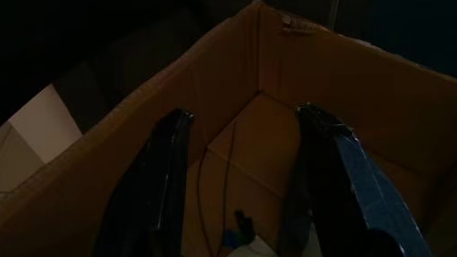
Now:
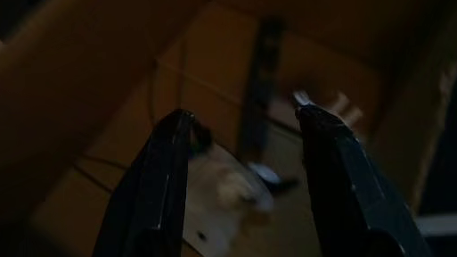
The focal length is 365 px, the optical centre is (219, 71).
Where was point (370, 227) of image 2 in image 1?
on the gripper
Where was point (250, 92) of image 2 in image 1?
[294, 188]
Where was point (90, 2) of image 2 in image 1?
[165, 97]
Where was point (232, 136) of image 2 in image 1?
[273, 229]
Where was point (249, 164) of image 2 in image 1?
out of view
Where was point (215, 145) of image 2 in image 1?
[256, 237]
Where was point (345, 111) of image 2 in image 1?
hidden
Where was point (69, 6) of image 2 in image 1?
[149, 100]
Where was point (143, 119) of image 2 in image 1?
[191, 202]
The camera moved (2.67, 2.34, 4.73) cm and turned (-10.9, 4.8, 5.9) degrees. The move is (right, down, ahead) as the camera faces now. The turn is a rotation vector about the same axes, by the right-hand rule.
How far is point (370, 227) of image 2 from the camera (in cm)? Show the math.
In image 1: it moves with the camera, so can't triangulate
Depth by eye ≈ 6.4 cm
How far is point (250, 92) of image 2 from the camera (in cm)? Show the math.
In image 1: (294, 188)
Lens distortion: small
Without the rotation = (294, 188) rotated by (10.9, -4.8, -5.9) degrees = (268, 108)
Parallax in x = 268 − 250 = 18 px
Pixels from centre = 268 − 219 = 49 px
Depth = (focal length × move right − pixels from centre × move ahead) / parallax = (365 × 2.67 − 49 × 4.73) / 18 = (974.55 − 231.77) / 18 = 742.78 / 18 = 41.3 cm
